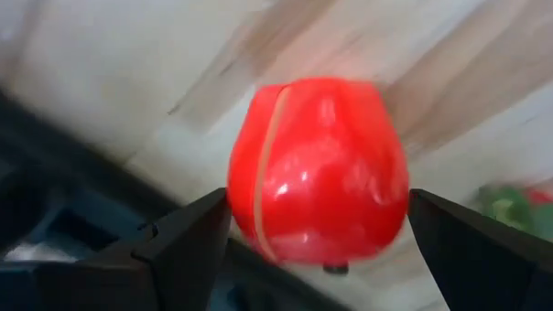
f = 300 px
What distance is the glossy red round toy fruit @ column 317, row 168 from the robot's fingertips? 28 mm from the fingertips.
